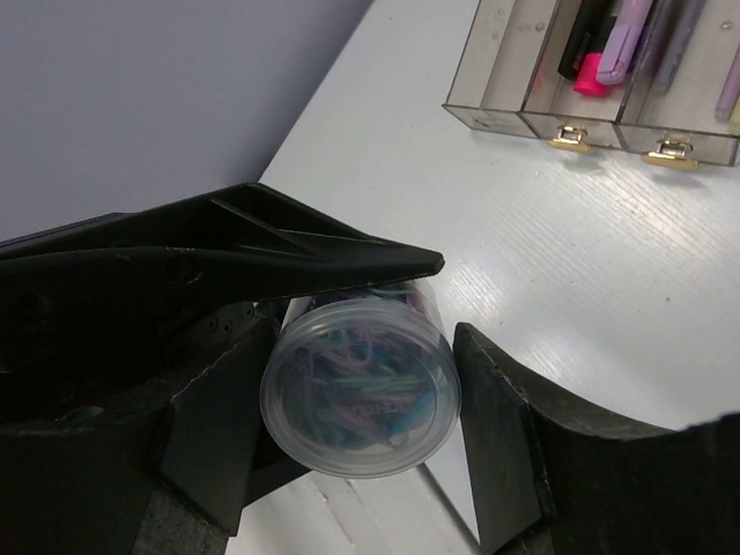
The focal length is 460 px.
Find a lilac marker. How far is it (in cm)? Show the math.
Position in the image: (618, 54)
Edge pixels: (610, 36), (636, 45)
Span in pixels = √((636 − 610)² + (45 − 36)²) = 28 px
True span ≈ 2.2 cm
Depth = focal length × true span / span in pixels = 460 × 2.2 / 28 = 36.1 cm
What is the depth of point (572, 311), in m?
0.408
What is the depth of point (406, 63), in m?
0.546
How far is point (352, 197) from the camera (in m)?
0.577
